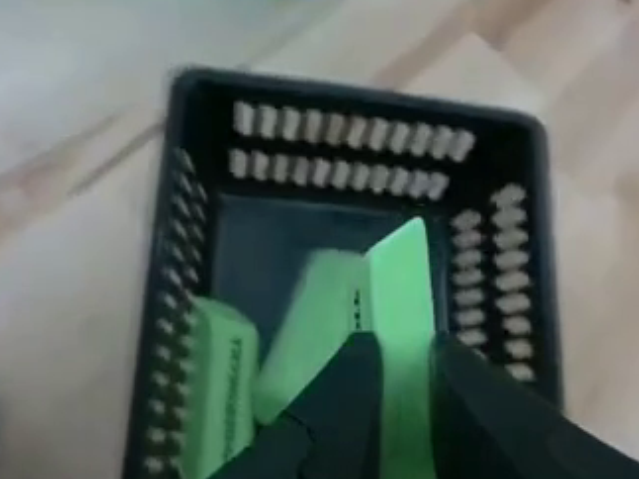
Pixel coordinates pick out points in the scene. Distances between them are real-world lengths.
how far apart the spot at 479,345 and the spot at 539,135
Answer:
About 6.9 cm
Estimate how far from the lens the spot at 539,135 is.
Answer:
About 19.3 cm
Compare the spot at 163,2 with the spot at 6,394: which one is closer to the camera?
Answer:
The spot at 6,394
what is distance of the spot at 479,345 to the camera
Answer:
About 20.5 cm
How far is the spot at 16,355 from me, looking through this camera?
Answer:
About 20.0 cm
How much is the distance from the spot at 163,2 to the spot at 489,157?
Answer:
About 13.7 cm
For the log: distance between the spot at 8,377 and the spot at 16,355?
Answer:
About 0.7 cm
